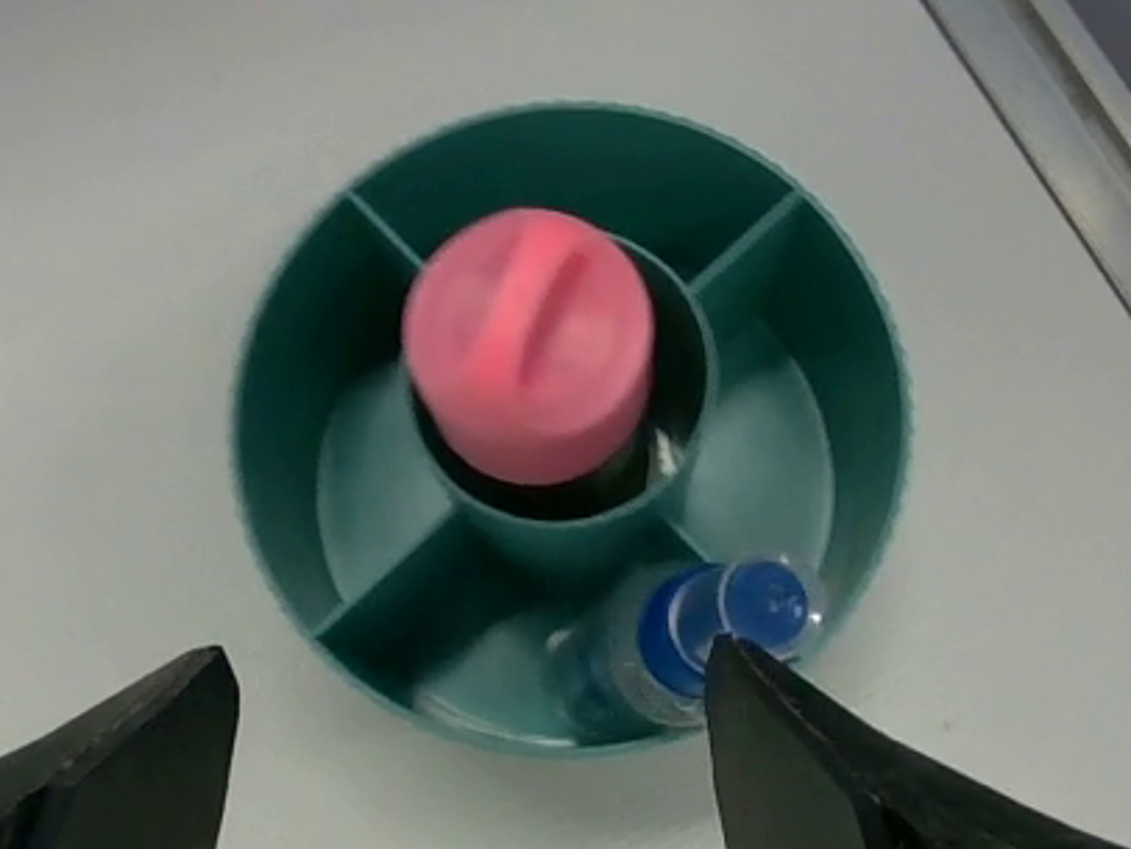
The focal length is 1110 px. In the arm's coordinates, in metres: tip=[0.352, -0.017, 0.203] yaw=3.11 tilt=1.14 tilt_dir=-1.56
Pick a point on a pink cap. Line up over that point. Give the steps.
Pink cap: at (530, 329)
Going straight down, the gripper lands at: (554, 745)
Offset right in the picture ≈ 0.008 m, after correcting for the viewing angle (in raw pixels, the point is left of the landing spot)
Offset up in the picture ≈ 0.056 m
Picture right, in the arm's axes = (cos(yaw), sin(yaw)) = (cos(3.11), sin(3.11)) = (-1.000, 0.032)
Picture up, in the arm's axes = (-sin(yaw), cos(yaw)) = (-0.032, -1.000)
Move = offset right * picture right + offset up * picture up = 0.008 * (-1.000, 0.032) + 0.056 * (-0.032, -1.000) = (-0.010, -0.056) m
New position = tip + move = (0.352, -0.017) + (-0.010, -0.056) = (0.342, -0.073) m
Length of the move = sqrt((-0.010)^2 + (-0.056)^2) = 0.057 m
Lined up already (within 0.02 m)? 0.057 >= 0.02, so no
